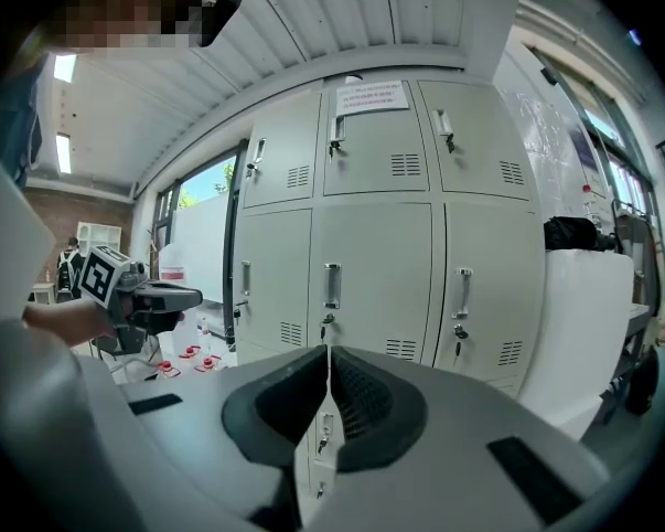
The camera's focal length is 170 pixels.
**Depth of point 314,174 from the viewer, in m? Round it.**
Around 0.44 m.

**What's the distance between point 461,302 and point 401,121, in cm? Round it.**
Around 50 cm.

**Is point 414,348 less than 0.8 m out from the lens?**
Yep.

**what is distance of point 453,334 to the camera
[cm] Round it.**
Around 32 cm.

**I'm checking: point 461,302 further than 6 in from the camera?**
Yep.

